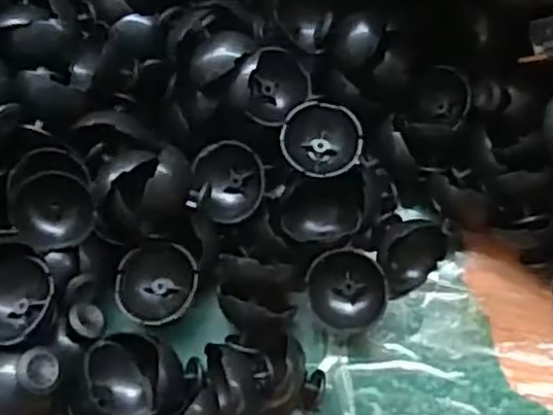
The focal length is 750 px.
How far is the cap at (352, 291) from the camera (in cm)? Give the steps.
Endpoints: (348, 247), (348, 334)
Actual size ≈ 3.0 cm
Size in the image = 334 − 247 = 87 px
Distance = focal length × actual size ÷ size in the image = 750 × 3.0 ÷ 87 = 25.9 cm
